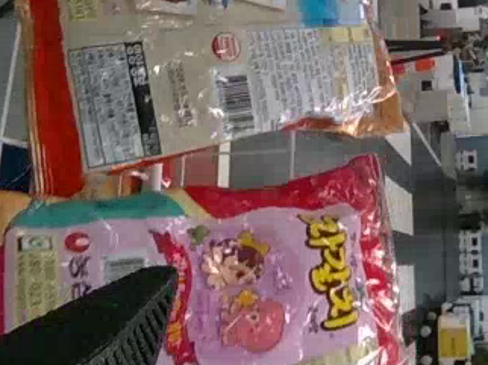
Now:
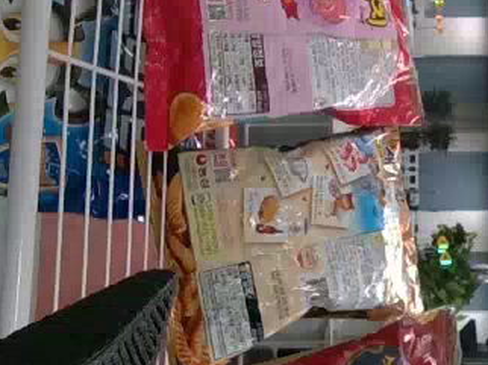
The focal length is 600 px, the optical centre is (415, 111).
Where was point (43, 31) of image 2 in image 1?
out of view
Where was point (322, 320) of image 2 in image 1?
out of view
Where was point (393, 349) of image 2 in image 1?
out of view
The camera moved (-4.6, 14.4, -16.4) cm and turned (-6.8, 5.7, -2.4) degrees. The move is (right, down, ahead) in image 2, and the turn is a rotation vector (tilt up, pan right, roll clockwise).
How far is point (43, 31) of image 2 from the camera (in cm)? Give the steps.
In image 1: out of view, so can't triangulate
Depth by eye ~ 26.8 cm
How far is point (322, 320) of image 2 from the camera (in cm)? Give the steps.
In image 1: out of view, so can't triangulate
Depth by eye ~ 48.0 cm
